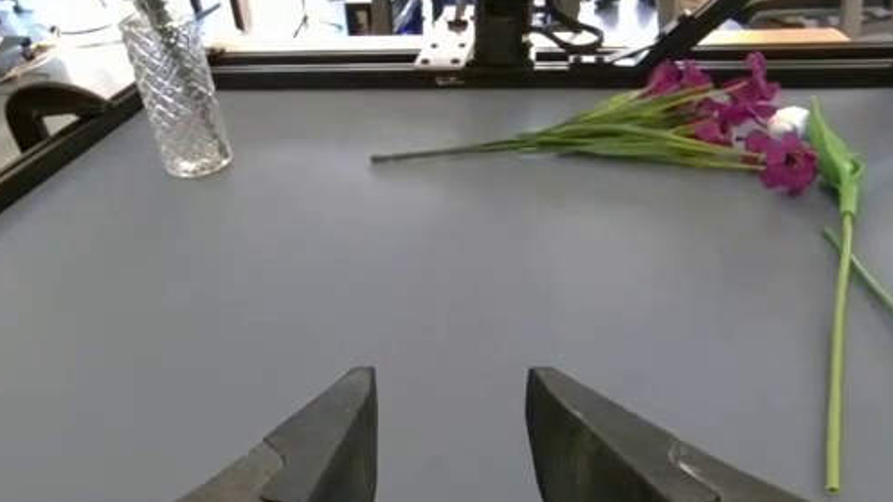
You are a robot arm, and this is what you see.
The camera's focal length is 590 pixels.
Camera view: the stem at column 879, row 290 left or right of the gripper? right
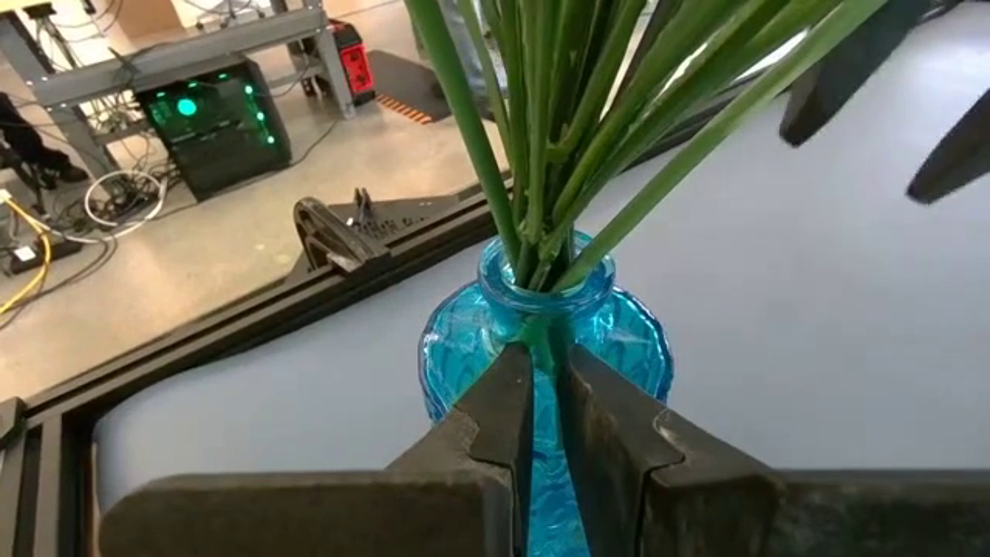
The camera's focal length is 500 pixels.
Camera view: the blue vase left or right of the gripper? left
